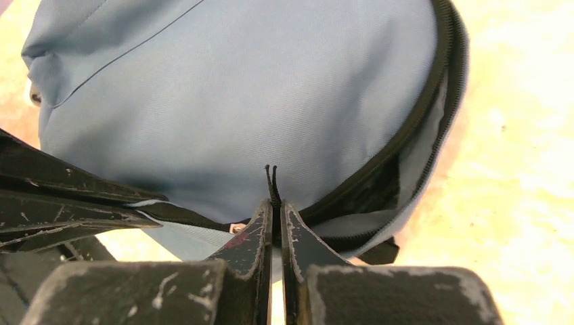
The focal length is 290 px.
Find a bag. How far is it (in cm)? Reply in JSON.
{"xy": [197, 91], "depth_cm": 19.5}
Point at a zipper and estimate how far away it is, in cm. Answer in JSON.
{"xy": [347, 243], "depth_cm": 17.4}
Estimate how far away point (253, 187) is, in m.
0.194
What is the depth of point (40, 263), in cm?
32.2
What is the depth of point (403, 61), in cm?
18.2
